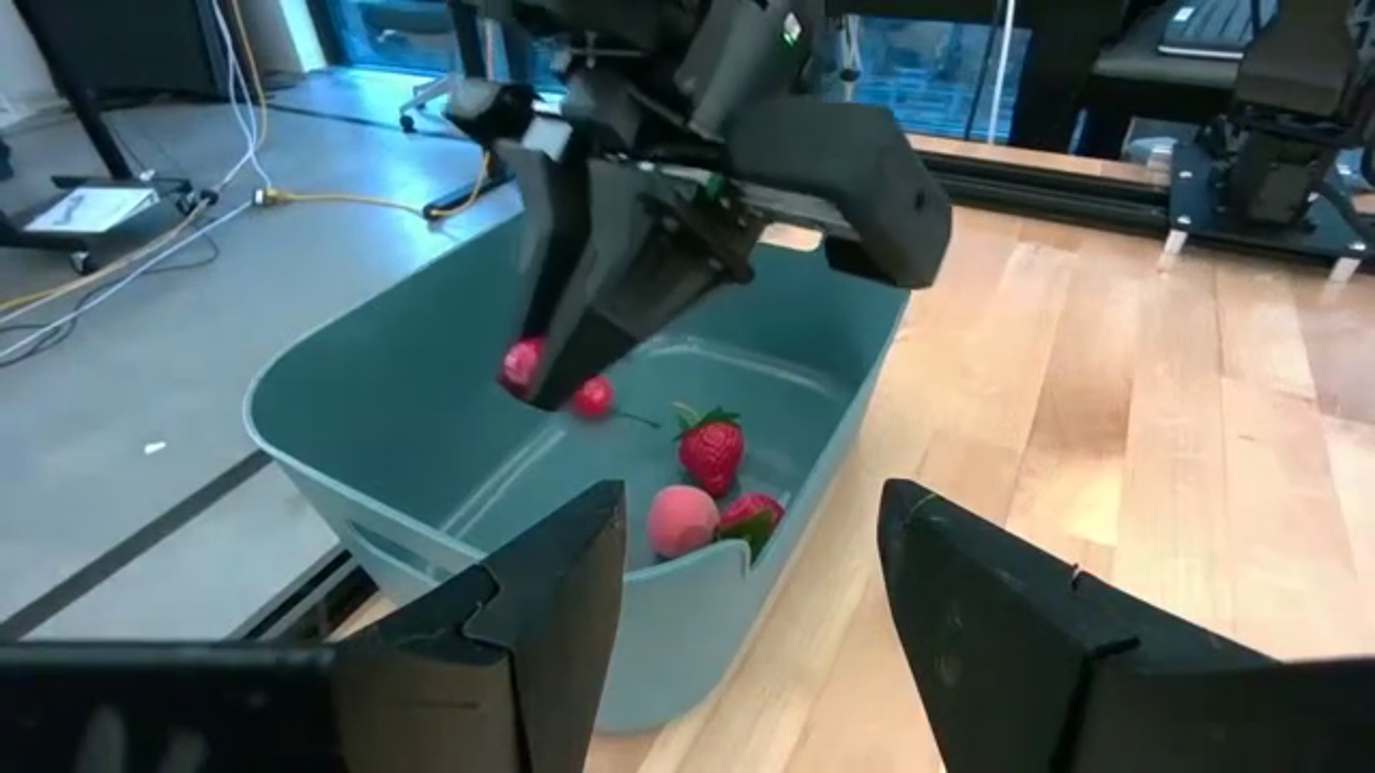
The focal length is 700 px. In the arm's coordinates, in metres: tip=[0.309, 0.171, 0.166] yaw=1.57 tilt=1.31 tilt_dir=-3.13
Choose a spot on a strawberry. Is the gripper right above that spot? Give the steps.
Strawberry: pixel (710, 439)
Where the gripper would land: below the picture
Offset right in the picture ≈ -0.006 m
Offset up in the picture ≈ 0.191 m
Picture right, in the arm's axes = (cos(yaw), sin(yaw)) = (cos(1.57), sin(1.57)) = (0.001, 1.000)
Picture up, in the arm's axes = (-sin(yaw), cos(yaw)) = (-1.000, 0.001)
Move = offset right * picture right + offset up * picture up = -0.006 * (0.001, 1.000) + 0.191 * (-1.000, 0.001) = (-0.191, -0.006) m
Target = tip + move = (0.309, 0.171) + (-0.191, -0.006) = (0.118, 0.165) m
Distance to move = sqrt((-0.191)^2 + (-0.006)^2) = 0.191 m
Lined up (within 0.02 m)? 0.191 >= 0.02, so no
